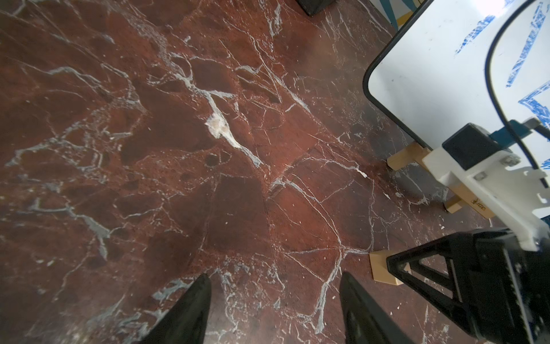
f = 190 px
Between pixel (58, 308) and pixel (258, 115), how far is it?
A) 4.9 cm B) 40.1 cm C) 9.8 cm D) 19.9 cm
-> D
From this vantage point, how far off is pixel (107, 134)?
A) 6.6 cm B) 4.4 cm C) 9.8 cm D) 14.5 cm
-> D
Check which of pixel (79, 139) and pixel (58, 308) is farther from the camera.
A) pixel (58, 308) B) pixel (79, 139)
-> B
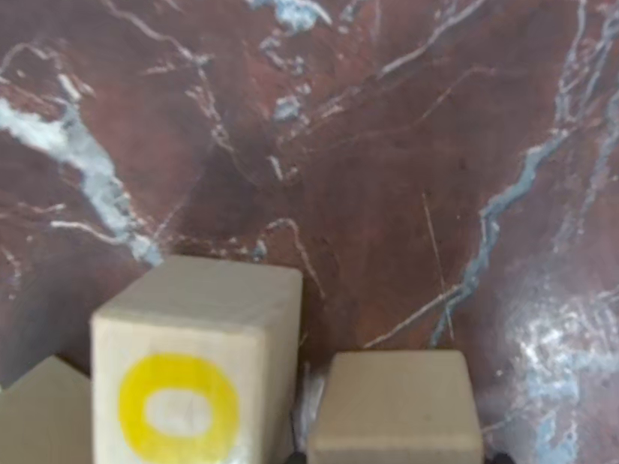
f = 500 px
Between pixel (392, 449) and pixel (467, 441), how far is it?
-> 1.3 cm
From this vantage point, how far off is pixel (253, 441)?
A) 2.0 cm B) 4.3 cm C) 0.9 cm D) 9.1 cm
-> D
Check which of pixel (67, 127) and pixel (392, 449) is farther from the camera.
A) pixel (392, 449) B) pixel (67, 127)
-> B
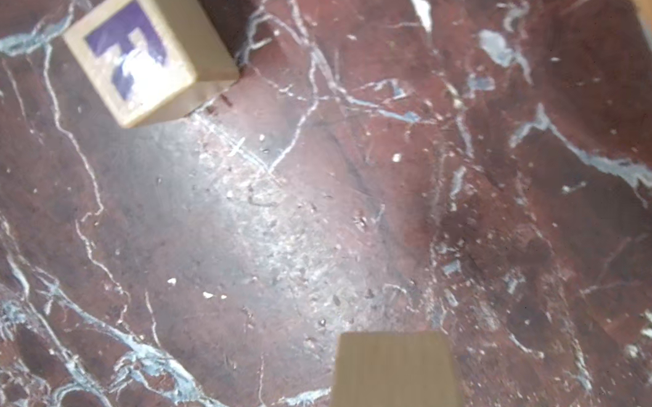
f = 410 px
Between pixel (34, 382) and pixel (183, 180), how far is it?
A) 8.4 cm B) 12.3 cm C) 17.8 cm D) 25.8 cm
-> B
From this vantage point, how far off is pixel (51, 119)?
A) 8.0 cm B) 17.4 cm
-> B
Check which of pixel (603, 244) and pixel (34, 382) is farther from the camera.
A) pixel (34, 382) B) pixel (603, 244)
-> A
